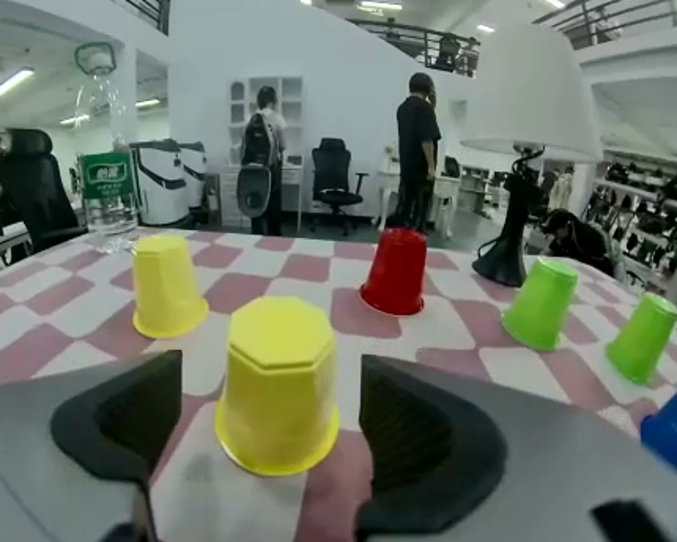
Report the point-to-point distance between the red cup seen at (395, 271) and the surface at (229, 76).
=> The distance is about 346 cm.
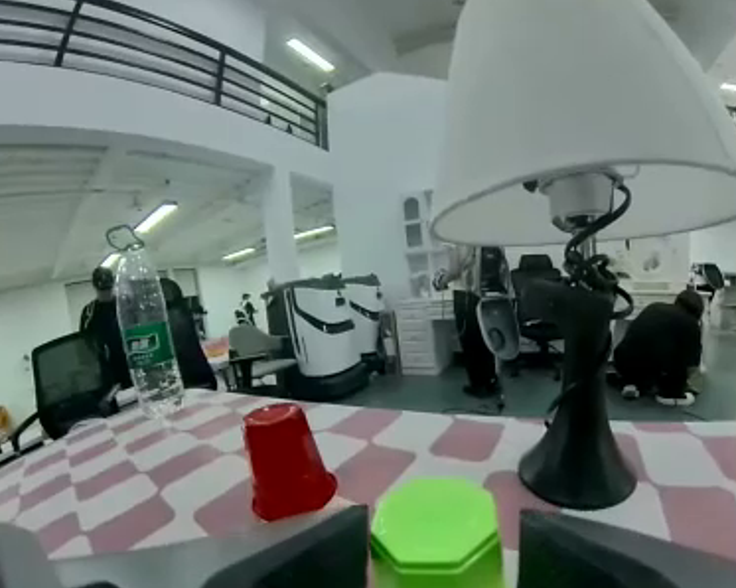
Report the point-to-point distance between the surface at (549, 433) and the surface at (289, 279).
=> The distance is about 322 cm.
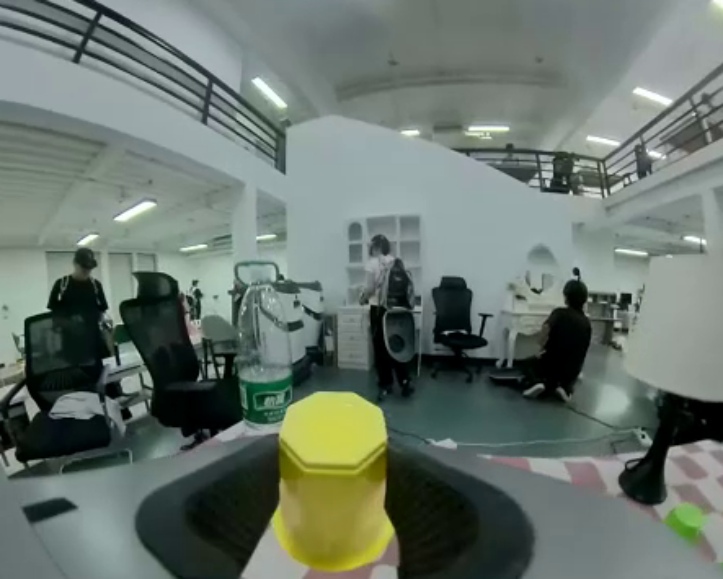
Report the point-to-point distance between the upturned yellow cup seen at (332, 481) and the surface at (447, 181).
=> The distance is about 352 cm.
